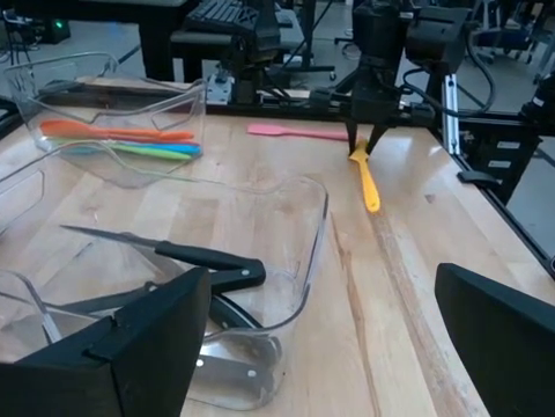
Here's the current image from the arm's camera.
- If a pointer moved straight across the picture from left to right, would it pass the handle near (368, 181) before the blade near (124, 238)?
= no
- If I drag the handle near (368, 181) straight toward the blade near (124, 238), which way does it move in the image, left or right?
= left
